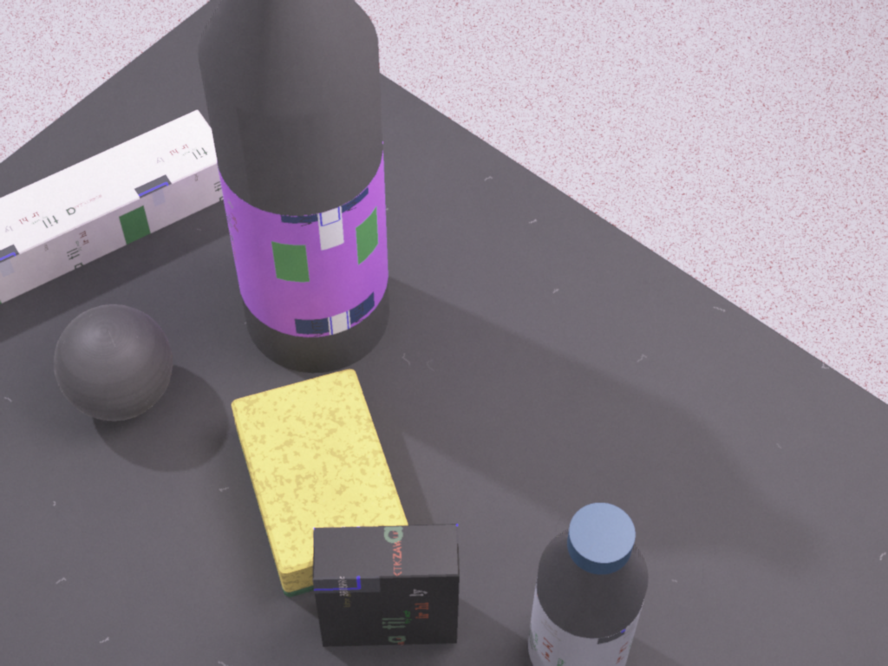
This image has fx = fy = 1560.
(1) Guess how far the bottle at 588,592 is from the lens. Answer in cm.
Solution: 72.3 centimetres
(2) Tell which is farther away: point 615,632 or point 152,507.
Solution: point 152,507
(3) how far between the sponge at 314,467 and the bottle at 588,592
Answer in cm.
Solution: 19.9 centimetres
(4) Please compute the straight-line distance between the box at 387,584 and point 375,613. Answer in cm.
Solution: 3.6 centimetres
